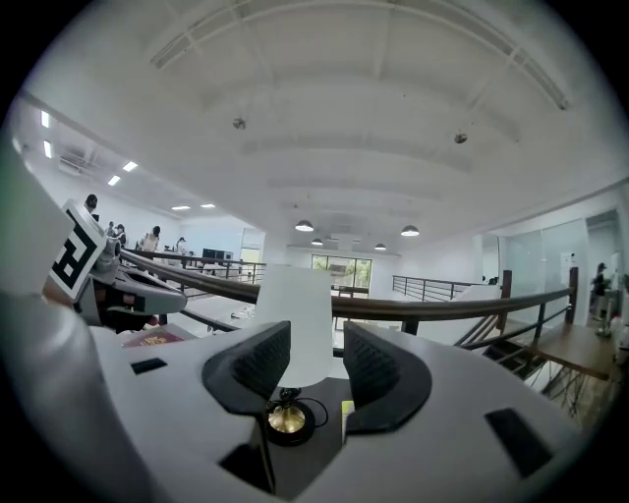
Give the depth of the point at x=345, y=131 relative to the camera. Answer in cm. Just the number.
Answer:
243.9
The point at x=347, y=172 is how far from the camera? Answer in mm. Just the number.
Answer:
3582
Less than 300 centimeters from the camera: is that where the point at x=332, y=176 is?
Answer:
no
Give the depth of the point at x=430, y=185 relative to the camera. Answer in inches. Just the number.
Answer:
129.9
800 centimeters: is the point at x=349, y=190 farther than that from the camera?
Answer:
no
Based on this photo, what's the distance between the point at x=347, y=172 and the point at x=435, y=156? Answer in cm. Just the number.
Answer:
217.8
